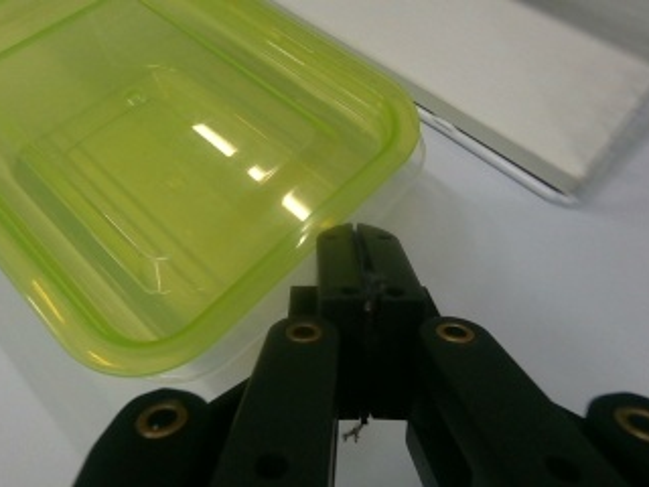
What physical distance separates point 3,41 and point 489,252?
23.7cm

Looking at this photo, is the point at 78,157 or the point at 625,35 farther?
the point at 625,35

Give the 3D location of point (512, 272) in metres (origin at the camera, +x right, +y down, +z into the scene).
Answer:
(0.066, 0.010, 0.157)

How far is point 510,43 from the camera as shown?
0.20 metres

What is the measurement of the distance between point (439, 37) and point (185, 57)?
11.6 centimetres

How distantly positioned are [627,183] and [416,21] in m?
0.11

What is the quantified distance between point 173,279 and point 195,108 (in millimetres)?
81

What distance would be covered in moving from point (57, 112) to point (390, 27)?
0.15 meters

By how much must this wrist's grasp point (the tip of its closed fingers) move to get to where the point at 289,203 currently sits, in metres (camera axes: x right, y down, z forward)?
(-0.019, -0.021, 0.055)

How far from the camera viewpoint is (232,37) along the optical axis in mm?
198

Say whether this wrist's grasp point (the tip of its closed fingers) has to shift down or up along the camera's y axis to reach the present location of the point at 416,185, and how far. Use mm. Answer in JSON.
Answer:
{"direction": "up", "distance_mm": 29}

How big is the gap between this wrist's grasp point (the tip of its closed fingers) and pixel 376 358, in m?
0.04

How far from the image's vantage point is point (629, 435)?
0.06 metres

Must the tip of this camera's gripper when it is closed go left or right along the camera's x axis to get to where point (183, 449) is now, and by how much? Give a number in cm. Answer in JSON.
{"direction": "left", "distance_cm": 2.2}

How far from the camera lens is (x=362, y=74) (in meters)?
0.17

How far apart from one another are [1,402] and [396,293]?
0.13 meters

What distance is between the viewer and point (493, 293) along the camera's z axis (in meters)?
0.15

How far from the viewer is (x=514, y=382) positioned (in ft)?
0.20

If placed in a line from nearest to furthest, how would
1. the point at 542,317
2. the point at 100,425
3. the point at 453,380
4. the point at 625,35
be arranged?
the point at 453,380, the point at 100,425, the point at 542,317, the point at 625,35

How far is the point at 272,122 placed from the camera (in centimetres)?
18.4

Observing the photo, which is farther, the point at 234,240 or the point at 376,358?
the point at 234,240

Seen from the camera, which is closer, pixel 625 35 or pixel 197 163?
pixel 197 163

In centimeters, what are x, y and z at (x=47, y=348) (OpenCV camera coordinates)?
(-9.0, 3.4, 13.9)

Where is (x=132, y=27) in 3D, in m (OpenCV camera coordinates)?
(-0.094, -0.106, 0.212)

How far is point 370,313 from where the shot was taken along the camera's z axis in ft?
0.25

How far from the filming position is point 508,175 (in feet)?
0.58

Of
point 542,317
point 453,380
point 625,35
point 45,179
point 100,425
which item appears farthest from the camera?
point 625,35
